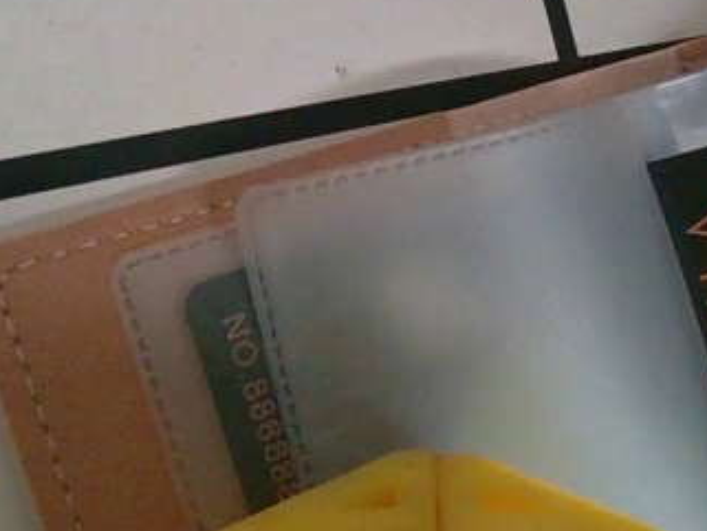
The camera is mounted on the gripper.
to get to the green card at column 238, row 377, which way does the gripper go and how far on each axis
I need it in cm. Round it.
It's 2 cm left, 1 cm up and 0 cm forward.
